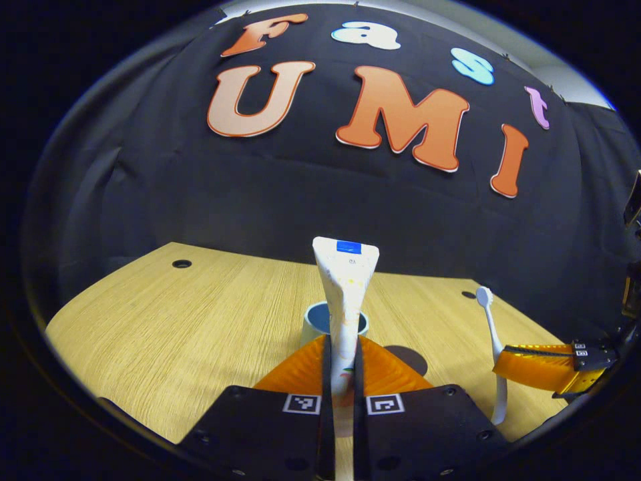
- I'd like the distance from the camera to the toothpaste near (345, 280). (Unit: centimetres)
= 13.6
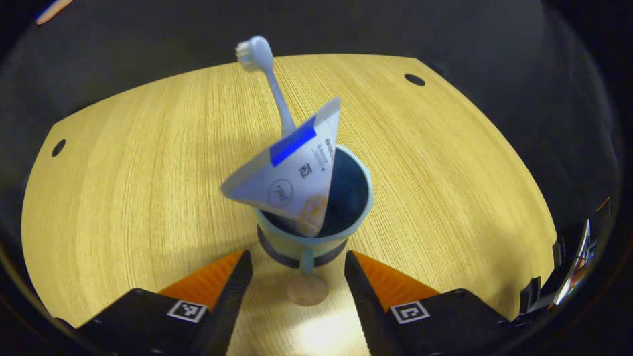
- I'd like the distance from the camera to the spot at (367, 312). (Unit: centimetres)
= 8.5
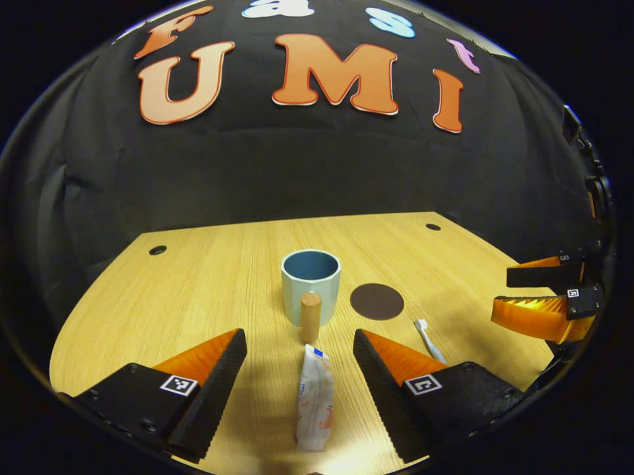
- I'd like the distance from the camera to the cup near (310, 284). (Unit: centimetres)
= 21.6
